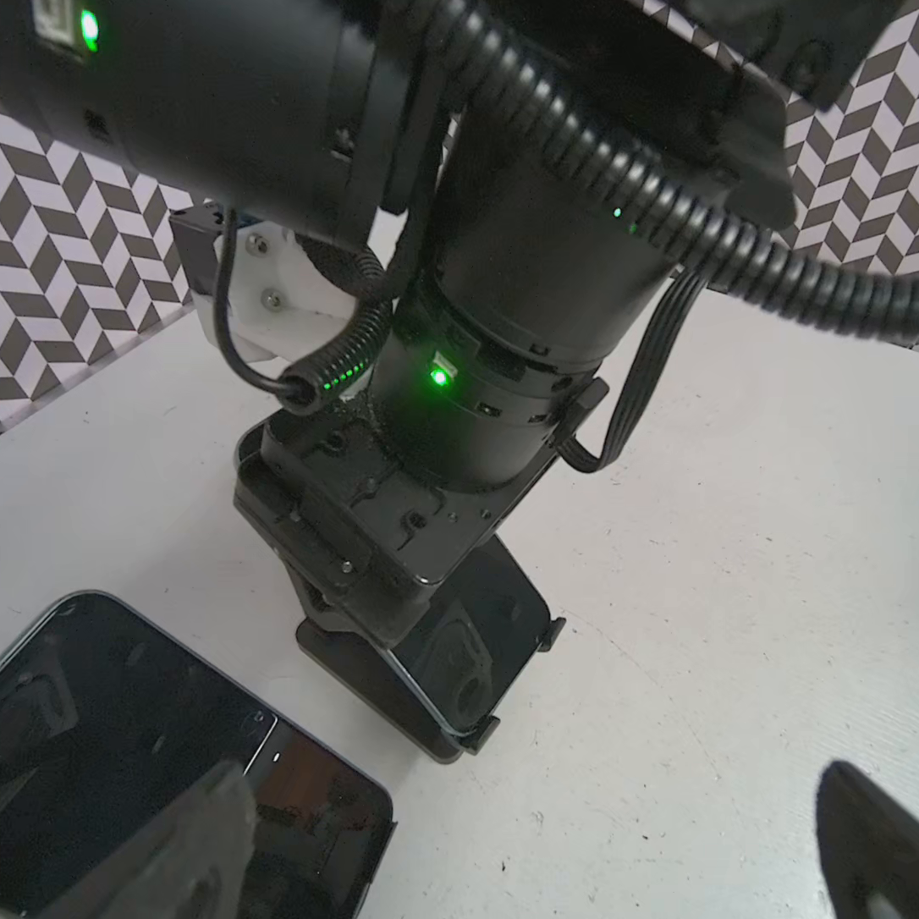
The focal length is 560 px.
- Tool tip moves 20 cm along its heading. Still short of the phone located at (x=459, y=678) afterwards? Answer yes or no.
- No
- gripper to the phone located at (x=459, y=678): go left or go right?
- Left
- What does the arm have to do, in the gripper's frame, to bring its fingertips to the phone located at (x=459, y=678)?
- 2.4 cm to the left, 10.1 cm down, 12.1 cm forward
